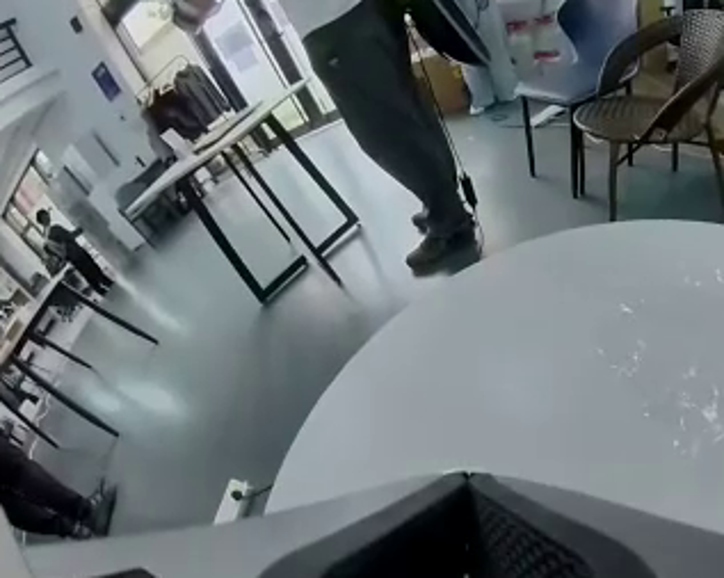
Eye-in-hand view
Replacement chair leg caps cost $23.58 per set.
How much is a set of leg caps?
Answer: A set of leg caps costs $23.58.
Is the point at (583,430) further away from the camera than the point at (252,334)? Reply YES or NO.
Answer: NO
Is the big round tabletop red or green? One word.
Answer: White
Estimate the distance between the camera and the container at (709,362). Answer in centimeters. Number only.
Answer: 13.2
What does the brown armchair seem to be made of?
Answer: Woven wicker or rattan
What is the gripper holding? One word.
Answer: Nothing
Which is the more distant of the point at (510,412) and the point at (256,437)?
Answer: point at (256,437)
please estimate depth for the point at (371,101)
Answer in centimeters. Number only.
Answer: 97.6
